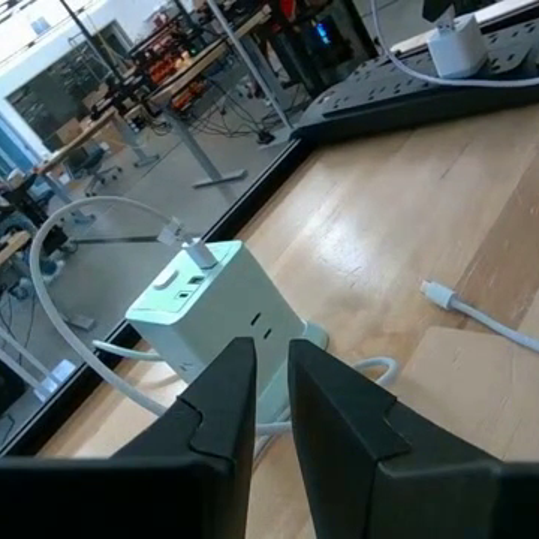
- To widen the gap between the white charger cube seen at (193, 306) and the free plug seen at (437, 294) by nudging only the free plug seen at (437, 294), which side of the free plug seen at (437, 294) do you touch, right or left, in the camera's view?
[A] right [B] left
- B
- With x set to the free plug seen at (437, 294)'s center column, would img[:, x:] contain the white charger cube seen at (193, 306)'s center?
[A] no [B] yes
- A
